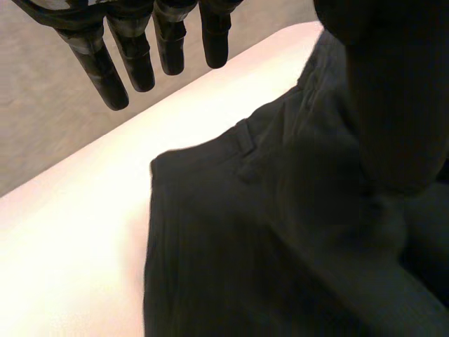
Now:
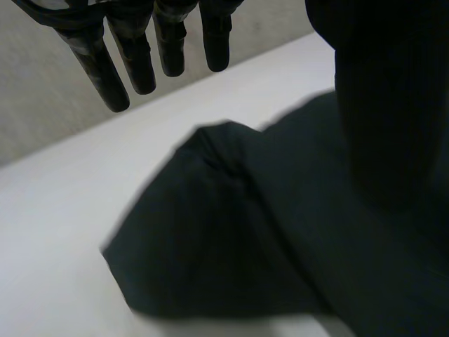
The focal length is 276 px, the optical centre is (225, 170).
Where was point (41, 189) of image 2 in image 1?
out of view
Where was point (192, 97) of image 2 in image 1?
[117, 144]
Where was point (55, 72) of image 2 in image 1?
out of view
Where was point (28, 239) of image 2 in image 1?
out of view
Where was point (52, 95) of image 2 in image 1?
out of view
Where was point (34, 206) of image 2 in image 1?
out of view
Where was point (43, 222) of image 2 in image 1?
out of view
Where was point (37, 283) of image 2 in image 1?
out of view
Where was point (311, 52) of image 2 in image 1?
[235, 77]
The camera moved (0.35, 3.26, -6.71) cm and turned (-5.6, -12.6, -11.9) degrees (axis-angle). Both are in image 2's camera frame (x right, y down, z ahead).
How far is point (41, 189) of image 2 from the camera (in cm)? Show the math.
Match in image 1: out of view, so can't triangulate
Estimated depth: about 50.7 cm
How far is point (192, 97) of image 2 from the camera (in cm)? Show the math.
Match in image 1: (117, 144)
Lens distortion: small
Corrected for the turn = (117, 144) rotated by (5.6, 12.6, 11.9) degrees = (191, 104)
Parallax in y = 104 - 97 = 7 px, too small to triangulate
Estimated depth: about 65.8 cm
